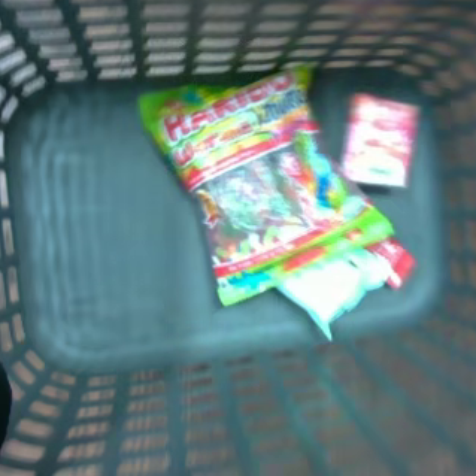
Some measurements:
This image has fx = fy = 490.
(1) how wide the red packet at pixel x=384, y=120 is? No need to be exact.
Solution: 59 mm
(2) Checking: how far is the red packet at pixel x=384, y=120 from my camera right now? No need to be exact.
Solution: 412 mm
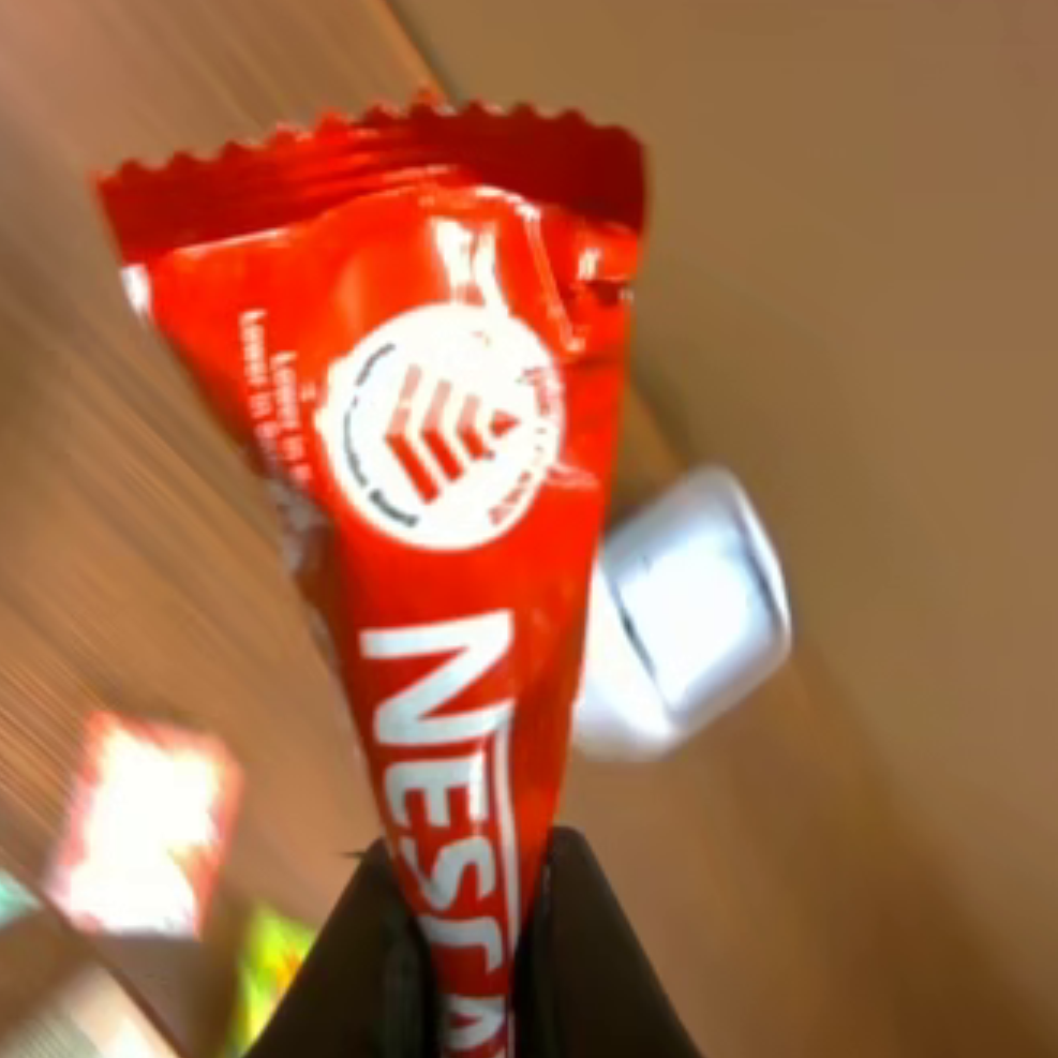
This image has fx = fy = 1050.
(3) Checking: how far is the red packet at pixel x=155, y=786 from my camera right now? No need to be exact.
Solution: 447 mm
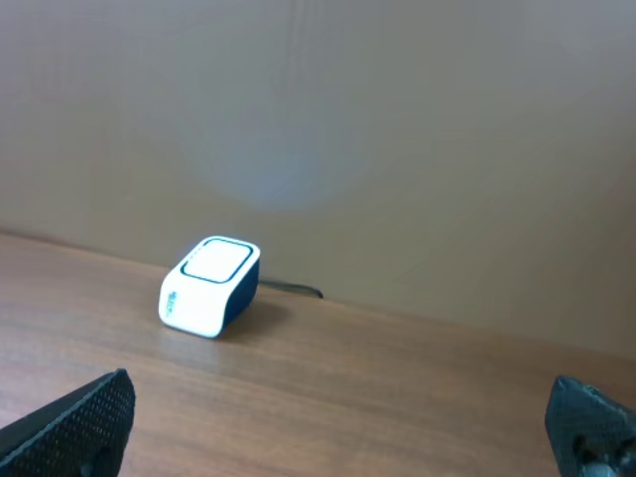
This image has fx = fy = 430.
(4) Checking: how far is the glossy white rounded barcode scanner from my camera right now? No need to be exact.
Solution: 517 mm
